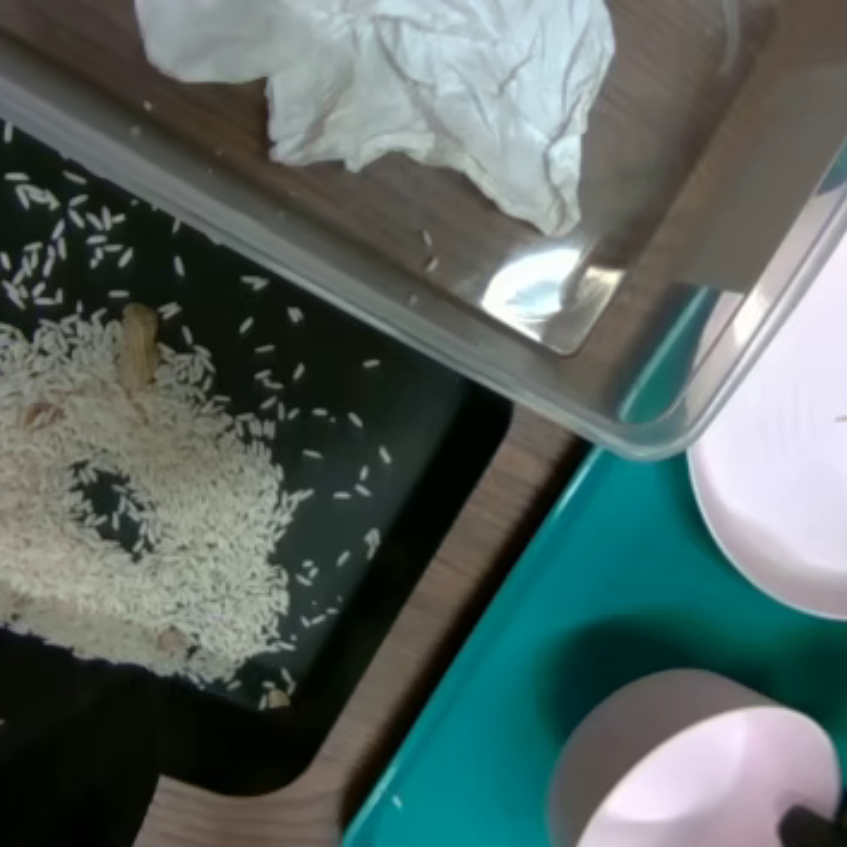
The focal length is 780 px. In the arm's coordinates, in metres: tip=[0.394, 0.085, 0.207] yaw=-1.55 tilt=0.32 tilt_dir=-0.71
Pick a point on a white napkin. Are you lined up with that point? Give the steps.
White napkin: pixel (452, 82)
Going straight down, the gripper lands at: (413, 404)
Error right in the picture ≈ 0.014 m
Error up in the picture ≈ 0.113 m
Picture right, in the arm's axes = (cos(yaw), sin(yaw)) = (cos(-1.55), sin(-1.55)) = (0.021, -1.000)
Picture up, in the arm's axes = (-sin(yaw), cos(yaw)) = (1.000, 0.021)
Move = error right * picture right + error up * picture up = 0.014 * (0.021, -1.000) + 0.113 * (1.000, 0.021) = (0.113, -0.012) m
New position = tip + move = (0.394, 0.085) + (0.113, -0.012) = (0.507, 0.073) m
Length of the move = sqrt(0.113^2 + (-0.012)^2) = 0.114 m
Lined up (within 0.02 m)? 0.114 >= 0.02, so no
